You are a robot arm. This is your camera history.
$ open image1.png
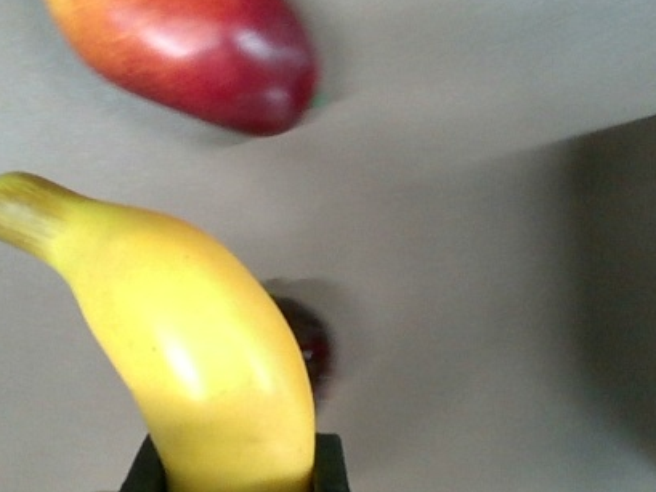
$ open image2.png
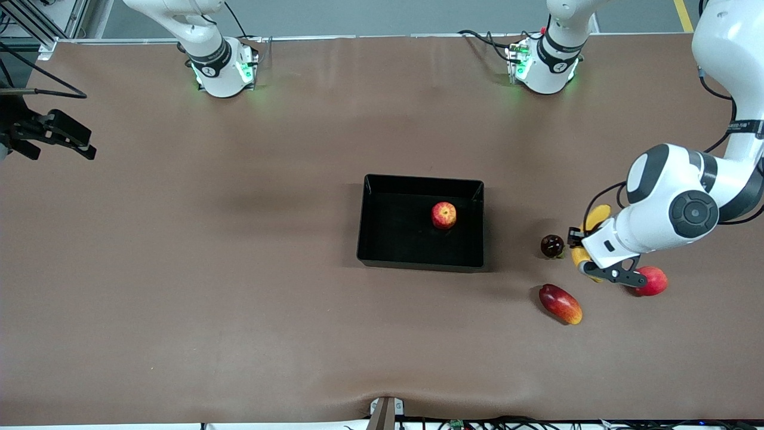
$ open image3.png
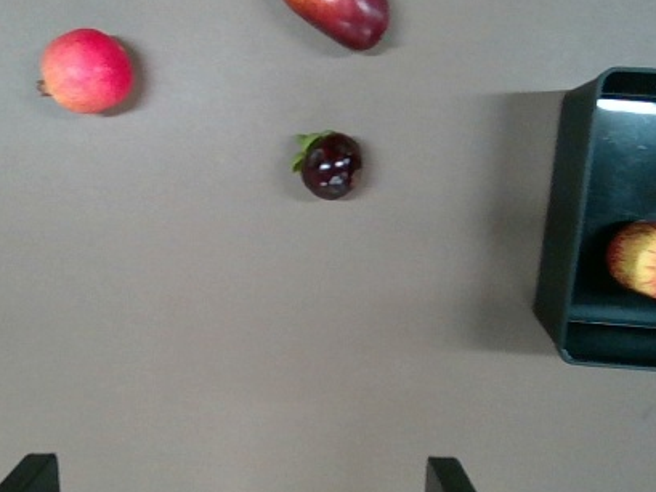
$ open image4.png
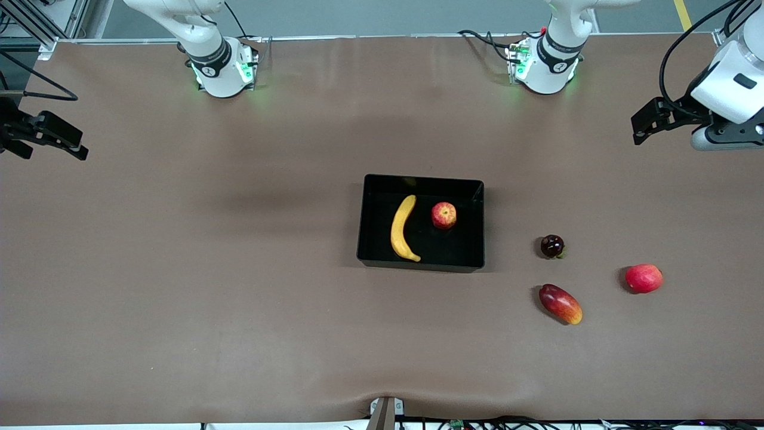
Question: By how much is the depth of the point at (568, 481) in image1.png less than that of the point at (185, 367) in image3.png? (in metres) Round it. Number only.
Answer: 0.29

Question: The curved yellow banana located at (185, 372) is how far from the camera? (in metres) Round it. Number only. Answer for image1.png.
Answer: 0.13

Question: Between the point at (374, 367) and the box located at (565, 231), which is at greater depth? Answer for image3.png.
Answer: point at (374, 367)

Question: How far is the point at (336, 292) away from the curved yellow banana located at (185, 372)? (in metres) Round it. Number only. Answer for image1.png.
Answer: 0.19

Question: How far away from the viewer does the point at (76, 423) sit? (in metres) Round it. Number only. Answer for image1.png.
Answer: 0.32

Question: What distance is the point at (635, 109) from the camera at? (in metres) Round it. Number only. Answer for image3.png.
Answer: 0.60

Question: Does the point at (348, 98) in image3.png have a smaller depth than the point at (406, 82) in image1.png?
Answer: No

